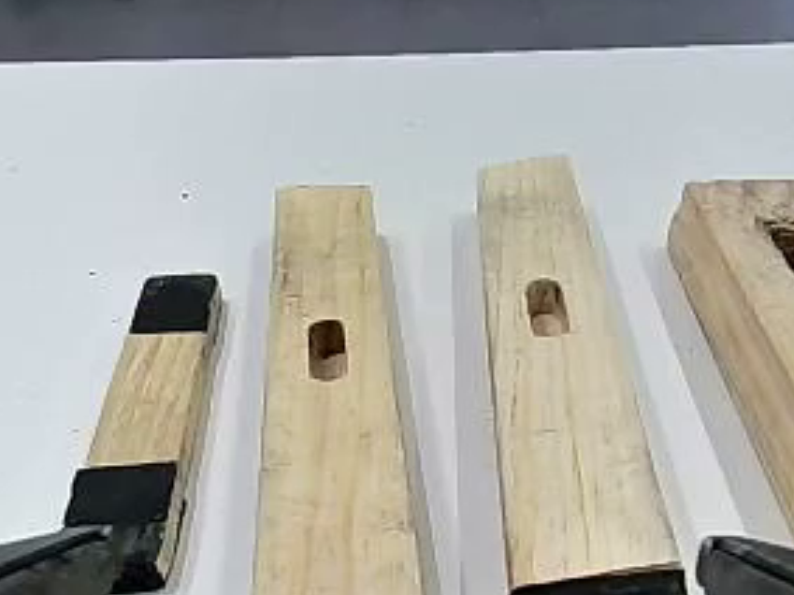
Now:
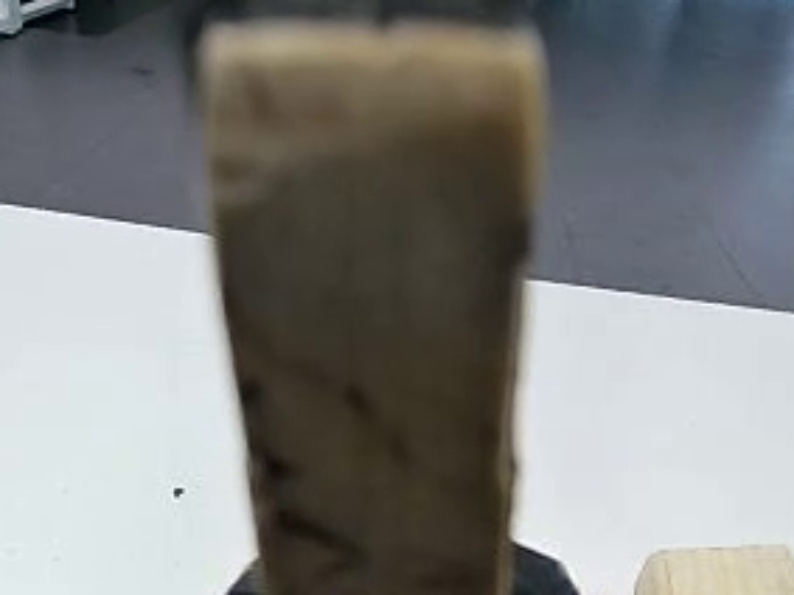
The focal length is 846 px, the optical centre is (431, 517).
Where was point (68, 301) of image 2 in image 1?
[94, 114]
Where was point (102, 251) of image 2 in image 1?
[111, 81]
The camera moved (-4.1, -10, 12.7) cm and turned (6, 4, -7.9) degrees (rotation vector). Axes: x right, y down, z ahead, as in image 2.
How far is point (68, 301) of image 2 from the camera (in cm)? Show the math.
Same point in image 1: (94, 114)
Lens distortion: small
Corrected for the turn = (94, 114) rotated by (-6, -4, 7.9) degrees = (93, 163)
Shift in y = 163 - 301 = -138 px
Pixels from centre = 163 - 517 = -354 px
Depth = (focal length * move down - pixels from centre * move ahead) / shift = (846 * (-10) - (-354) * 12.7) / (-138) = (-8460 - (-4495.8)) / (-138) = -3964.2 / (-138) = 28.7 cm
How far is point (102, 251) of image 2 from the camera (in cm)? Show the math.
Same point in image 1: (111, 81)
Lens distortion: small
Corrected for the turn = (111, 81) rotated by (-6, -4, 7.9) degrees = (116, 136)
Shift in y = 136 - 251 = -115 px
Pixels from centre = 136 - 517 = -381 px
Depth = (focal length * move down - pixels from centre * move ahead) / shift = (846 * (-10) - (-381) * 12.7) / (-115) = (-8460 - (-4838.7)) / (-115) = -3621.3 / (-115) = 31.5 cm
